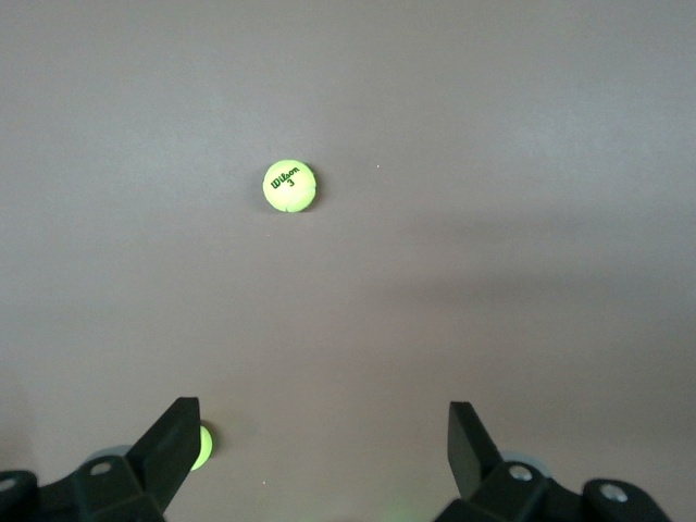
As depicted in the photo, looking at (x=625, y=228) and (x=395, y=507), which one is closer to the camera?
(x=625, y=228)

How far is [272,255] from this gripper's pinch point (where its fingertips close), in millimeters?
464

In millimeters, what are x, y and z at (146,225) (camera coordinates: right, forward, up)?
(-294, 601, 57)

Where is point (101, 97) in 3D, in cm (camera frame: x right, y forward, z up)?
(-34.0, 56.8, 22.9)

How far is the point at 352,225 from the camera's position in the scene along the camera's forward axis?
602mm

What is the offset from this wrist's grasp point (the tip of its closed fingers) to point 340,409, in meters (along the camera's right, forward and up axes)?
(-0.006, 0.490, -0.161)

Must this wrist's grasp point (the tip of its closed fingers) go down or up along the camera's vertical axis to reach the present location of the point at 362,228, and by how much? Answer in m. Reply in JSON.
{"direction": "up", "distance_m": 0.115}

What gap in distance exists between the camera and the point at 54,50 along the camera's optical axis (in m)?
0.557

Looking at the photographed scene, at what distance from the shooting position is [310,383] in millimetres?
646

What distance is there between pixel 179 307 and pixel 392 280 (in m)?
0.316

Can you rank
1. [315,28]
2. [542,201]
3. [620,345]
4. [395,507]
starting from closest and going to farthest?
[315,28]
[542,201]
[620,345]
[395,507]

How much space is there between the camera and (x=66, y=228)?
60.1 cm

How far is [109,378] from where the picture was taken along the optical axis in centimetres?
64.3

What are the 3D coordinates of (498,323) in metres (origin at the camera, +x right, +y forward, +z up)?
(0.220, 0.630, -0.087)

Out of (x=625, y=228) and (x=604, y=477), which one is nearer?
(x=625, y=228)

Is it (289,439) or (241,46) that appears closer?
(241,46)

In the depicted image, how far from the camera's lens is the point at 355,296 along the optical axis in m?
0.621

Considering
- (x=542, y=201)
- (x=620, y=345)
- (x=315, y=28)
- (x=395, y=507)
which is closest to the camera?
(x=315, y=28)

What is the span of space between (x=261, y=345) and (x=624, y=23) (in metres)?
0.670

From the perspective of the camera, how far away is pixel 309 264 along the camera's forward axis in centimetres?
61.3

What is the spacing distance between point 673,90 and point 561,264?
0.275 metres

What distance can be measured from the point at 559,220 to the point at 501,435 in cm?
34.5

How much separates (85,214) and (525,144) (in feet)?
2.067

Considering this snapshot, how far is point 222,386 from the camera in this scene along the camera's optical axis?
25.44 inches

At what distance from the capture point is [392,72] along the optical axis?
0.565m

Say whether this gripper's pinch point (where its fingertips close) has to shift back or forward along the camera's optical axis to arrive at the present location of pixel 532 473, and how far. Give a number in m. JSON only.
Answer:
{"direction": "back", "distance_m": 0.060}

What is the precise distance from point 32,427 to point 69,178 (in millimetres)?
398
